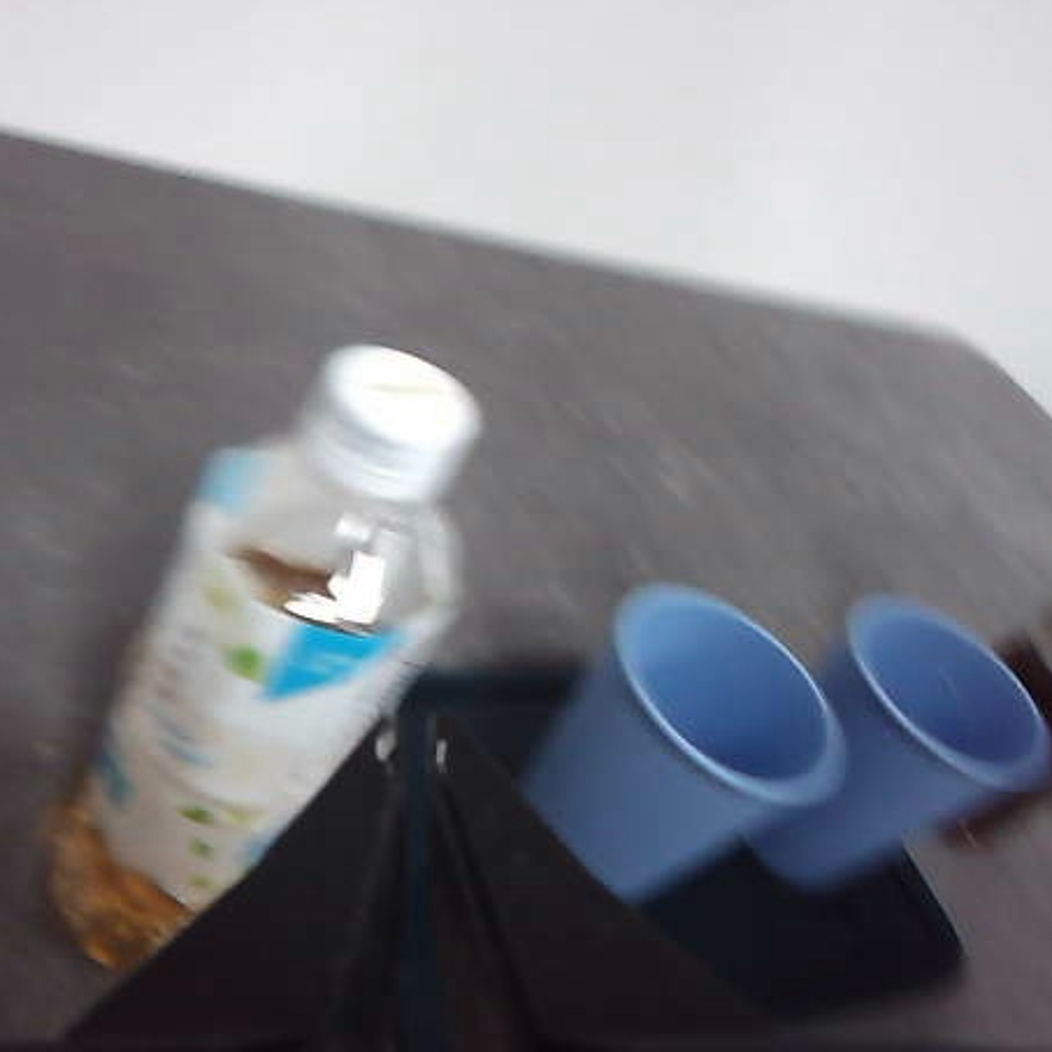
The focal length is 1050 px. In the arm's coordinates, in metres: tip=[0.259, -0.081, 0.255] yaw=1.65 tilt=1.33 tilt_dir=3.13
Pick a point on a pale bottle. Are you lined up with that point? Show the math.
Pale bottle: at (265, 660)
Where the gripper would land if lowered straight down: below the picture
Gap right in the picture ≈ -0.009 m
Gap up in the picture ≈ 0.081 m
Picture right, in the arm's axes = (cos(yaw), sin(yaw)) = (cos(1.65), sin(1.65)) = (-0.079, 0.997)
Picture up, in the arm's axes = (-sin(yaw), cos(yaw)) = (-0.997, -0.079)
Move = gap right × picture right + gap up × picture up = -0.009 × (-0.079, 0.997) + 0.081 × (-0.997, -0.079) = (-0.080, -0.015) m
Goal = tip + move = (0.259, -0.081) + (-0.080, -0.015) = (0.179, -0.096) m
Length of the move = √((-0.080)² + (-0.015)²) = 0.081 m
Lined up (within 0.02 m)? 0.081 ≥ 0.02, so no
